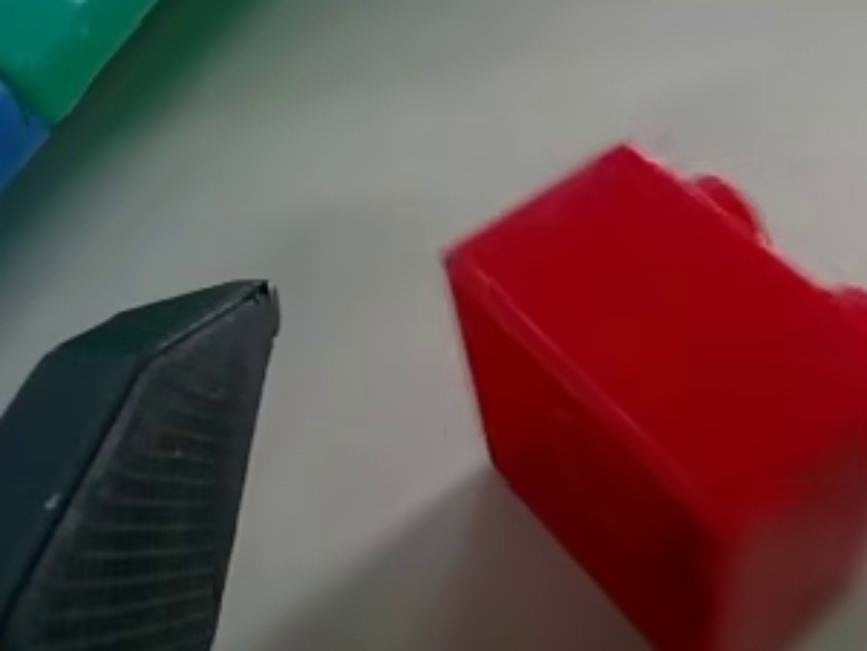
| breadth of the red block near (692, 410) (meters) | 0.041 |
